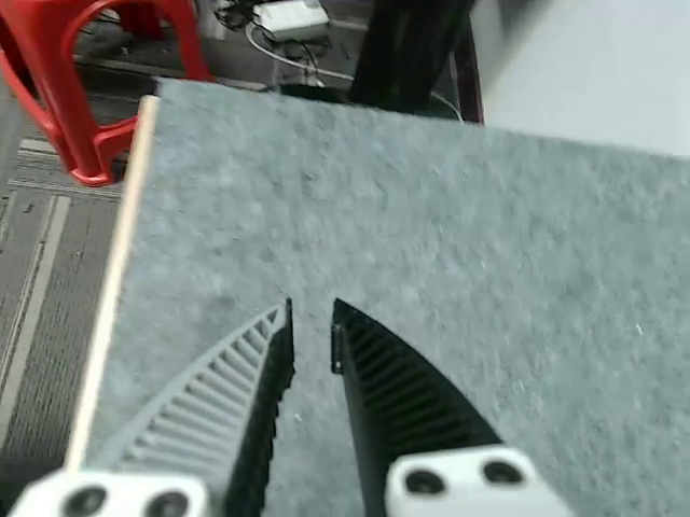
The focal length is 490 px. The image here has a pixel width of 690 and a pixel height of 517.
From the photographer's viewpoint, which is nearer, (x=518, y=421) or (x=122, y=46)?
(x=518, y=421)

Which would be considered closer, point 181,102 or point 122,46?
point 181,102

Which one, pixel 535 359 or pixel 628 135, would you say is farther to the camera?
pixel 628 135

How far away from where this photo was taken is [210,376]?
0.333 feet

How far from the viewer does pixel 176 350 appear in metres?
0.210

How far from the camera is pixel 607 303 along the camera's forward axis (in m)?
0.246

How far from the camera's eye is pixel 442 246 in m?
0.248

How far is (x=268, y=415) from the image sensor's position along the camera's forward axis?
0.104m

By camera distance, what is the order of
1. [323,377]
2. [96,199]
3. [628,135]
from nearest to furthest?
[323,377] → [628,135] → [96,199]

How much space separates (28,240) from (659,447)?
1169 millimetres

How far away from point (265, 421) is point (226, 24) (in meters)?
1.346

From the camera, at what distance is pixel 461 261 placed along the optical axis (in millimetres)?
246

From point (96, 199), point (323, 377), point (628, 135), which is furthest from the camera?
point (96, 199)

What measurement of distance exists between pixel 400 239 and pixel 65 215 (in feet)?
3.463

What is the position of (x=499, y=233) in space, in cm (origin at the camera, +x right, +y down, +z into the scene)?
(8.1, -1.5, 25.4)

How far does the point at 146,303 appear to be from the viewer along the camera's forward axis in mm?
216

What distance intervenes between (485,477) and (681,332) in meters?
0.226

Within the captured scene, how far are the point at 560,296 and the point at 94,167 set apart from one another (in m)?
1.062

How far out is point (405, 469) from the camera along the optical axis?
0.245 ft

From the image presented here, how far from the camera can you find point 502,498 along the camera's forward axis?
70mm

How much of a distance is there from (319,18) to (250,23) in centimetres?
18.1

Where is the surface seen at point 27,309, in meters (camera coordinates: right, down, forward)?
(-0.646, 0.099, 0.999)

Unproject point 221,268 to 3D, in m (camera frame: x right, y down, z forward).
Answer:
(-0.057, 0.004, 0.228)
